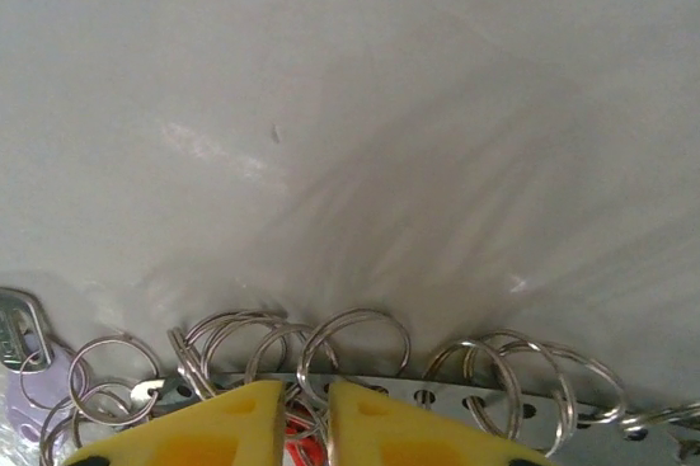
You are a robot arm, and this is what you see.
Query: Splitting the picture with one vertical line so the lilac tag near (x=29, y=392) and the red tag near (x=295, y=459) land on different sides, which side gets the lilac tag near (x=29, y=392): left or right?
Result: left
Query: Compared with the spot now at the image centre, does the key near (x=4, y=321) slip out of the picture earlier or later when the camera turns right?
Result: earlier
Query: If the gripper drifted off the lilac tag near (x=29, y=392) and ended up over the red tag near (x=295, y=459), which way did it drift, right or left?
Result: right
